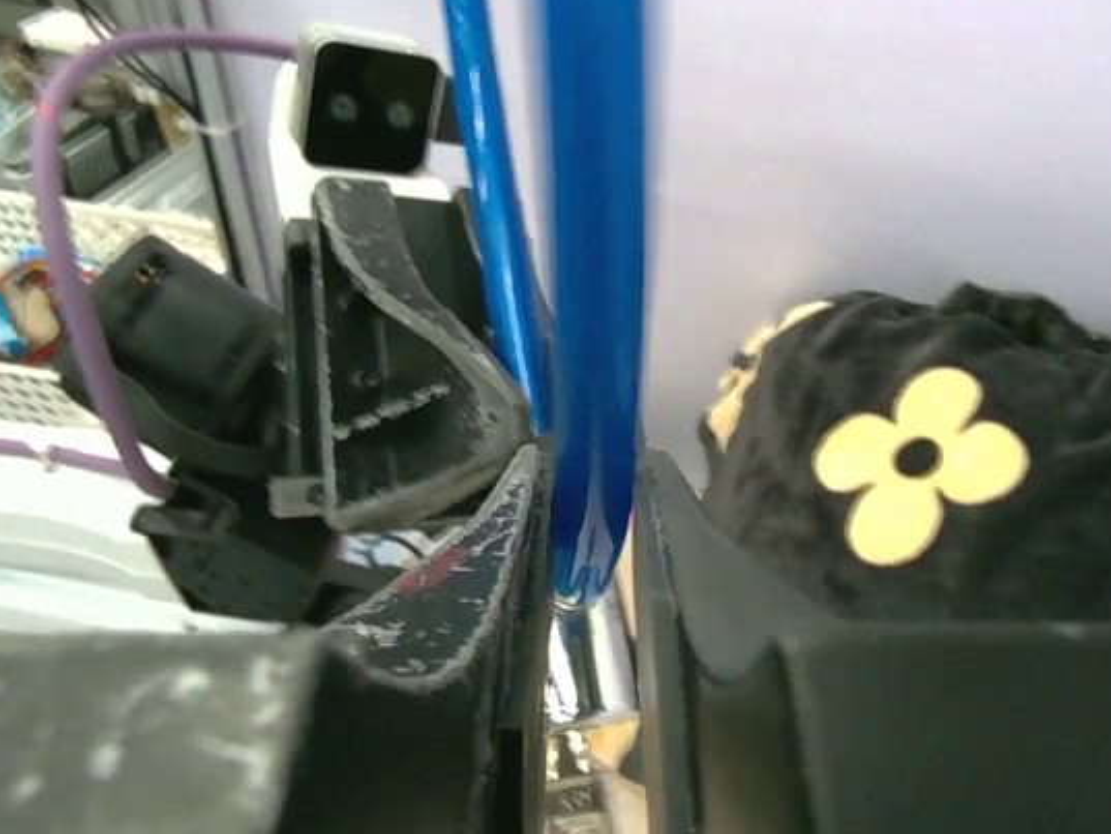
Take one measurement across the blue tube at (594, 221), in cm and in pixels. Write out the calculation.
Physical size ~ 1.1 cm
Edges: (550, 223), (643, 220)
Size in the image = sqrt((643 - 550)**2 + (223 - 220)**2) = 93 px
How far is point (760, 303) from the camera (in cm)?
63.7
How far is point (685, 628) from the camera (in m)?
0.078
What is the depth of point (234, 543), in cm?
34.2
